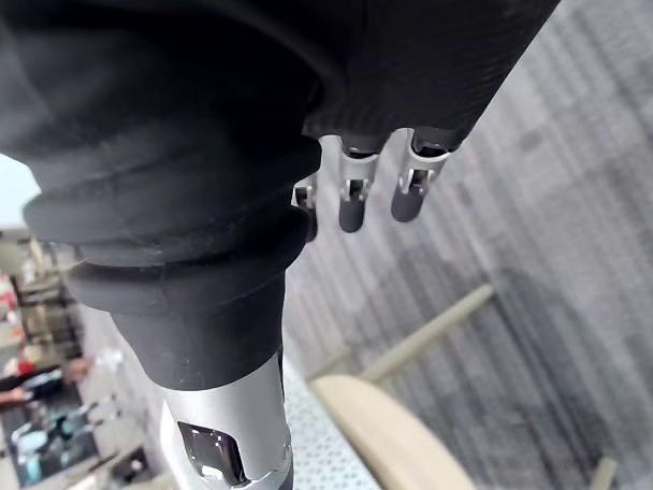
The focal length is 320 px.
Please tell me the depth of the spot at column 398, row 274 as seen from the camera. I'd estimate 32.4 inches.
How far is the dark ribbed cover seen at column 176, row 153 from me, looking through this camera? Somewhere near 1.9 inches.
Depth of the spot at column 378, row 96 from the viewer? The depth is 3.2 inches.
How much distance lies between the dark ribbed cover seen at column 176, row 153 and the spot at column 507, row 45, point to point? About 3.0 inches apart.
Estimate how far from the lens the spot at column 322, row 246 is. It's roughly 38.6 inches from the lens.
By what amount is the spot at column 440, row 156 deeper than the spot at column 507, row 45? Looks like 2.7 inches.
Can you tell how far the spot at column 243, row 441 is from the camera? 3.2 inches or so.
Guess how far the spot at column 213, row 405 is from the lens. I'd estimate 2.9 inches.
